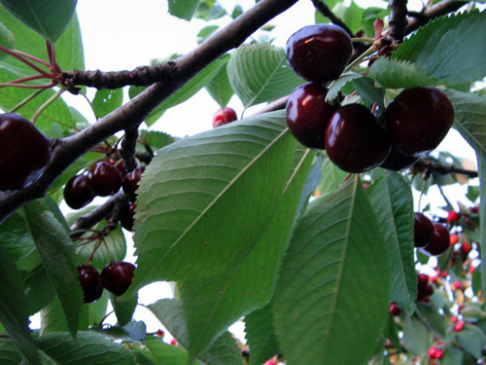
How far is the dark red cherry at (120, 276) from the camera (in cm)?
33.7
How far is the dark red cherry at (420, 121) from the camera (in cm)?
16.8
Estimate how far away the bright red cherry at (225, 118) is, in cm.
47.7
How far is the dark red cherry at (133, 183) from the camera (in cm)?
33.1
